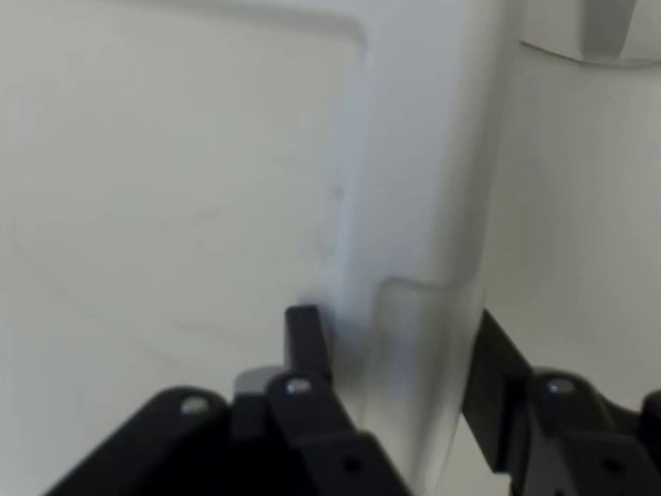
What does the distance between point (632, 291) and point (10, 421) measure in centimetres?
22.9

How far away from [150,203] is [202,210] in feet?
0.050

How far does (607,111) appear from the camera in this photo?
269 millimetres

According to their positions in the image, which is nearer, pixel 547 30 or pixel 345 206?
pixel 345 206

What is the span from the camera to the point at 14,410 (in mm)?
219

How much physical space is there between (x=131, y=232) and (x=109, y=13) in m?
0.057

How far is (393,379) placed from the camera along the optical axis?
0.174 metres

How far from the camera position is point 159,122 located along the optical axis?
18.2 cm

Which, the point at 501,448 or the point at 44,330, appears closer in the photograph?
the point at 501,448

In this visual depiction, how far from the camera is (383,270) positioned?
0.170 m

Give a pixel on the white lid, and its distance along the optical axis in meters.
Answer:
(21, 197), 0.197 meters

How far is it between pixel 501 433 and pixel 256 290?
0.077 meters

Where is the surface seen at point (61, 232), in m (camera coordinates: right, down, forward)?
(-0.078, -0.005, 0.197)

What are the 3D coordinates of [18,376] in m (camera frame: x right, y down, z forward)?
(-0.100, 0.041, 0.215)

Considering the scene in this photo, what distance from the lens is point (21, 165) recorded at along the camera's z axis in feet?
0.634

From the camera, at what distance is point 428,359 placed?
171 mm

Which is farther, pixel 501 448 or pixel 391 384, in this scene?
pixel 391 384

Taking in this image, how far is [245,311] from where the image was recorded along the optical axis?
19.3 cm
